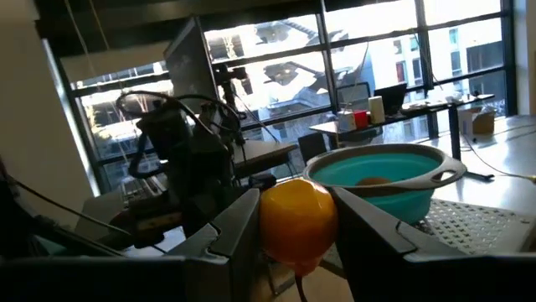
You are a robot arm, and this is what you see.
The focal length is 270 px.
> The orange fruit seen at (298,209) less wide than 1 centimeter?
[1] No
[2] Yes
[1]
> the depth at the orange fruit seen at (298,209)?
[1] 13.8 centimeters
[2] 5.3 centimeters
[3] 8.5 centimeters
[3]
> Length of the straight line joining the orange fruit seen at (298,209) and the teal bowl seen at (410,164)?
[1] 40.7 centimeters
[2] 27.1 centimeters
[1]
